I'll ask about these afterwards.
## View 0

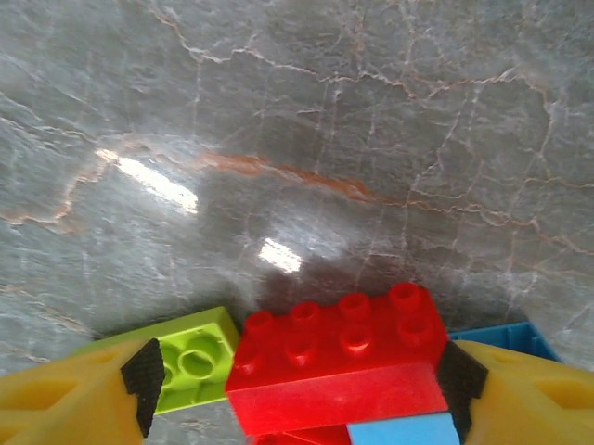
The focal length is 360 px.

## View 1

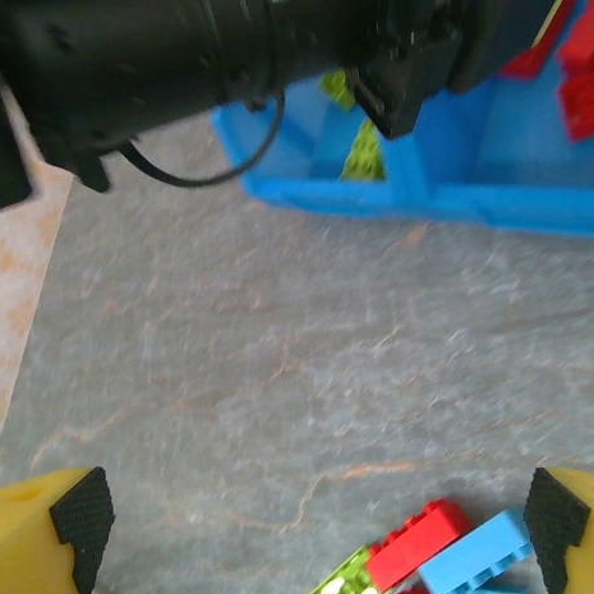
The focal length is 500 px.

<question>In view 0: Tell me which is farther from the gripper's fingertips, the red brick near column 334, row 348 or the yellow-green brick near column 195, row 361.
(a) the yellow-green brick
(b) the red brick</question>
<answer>(a) the yellow-green brick</answer>
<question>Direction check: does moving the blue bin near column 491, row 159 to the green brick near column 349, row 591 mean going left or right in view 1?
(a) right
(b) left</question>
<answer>(b) left</answer>
